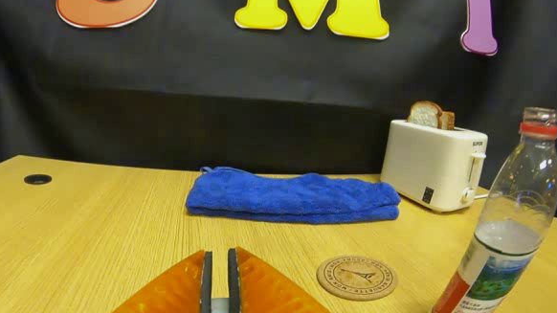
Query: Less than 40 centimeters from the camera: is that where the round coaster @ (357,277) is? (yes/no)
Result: yes
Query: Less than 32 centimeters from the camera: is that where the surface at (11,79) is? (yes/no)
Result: no
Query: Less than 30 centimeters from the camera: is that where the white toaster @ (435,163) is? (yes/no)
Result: no
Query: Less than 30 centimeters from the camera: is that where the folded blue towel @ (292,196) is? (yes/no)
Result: no
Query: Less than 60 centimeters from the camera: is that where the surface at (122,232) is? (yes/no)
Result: yes
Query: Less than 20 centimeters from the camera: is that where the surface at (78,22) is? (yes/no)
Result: no
